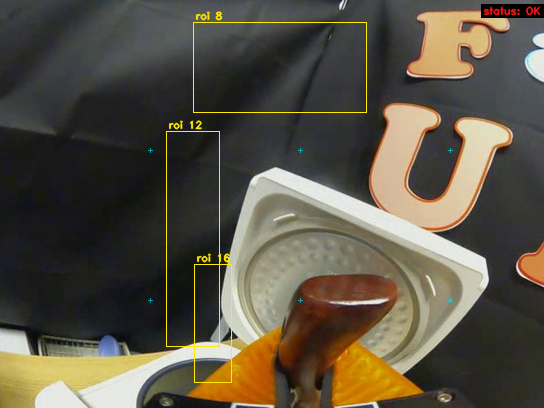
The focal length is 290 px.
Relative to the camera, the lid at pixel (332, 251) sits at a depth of 22.1 cm.
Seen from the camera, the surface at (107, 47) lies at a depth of 44.6 cm.
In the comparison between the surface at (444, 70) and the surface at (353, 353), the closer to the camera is the surface at (353, 353).
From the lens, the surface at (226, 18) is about 57.9 cm away.
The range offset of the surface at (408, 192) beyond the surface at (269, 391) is 50.4 cm.
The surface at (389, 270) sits 19.7 cm from the camera.
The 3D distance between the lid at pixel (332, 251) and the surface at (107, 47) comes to 63.9 cm.
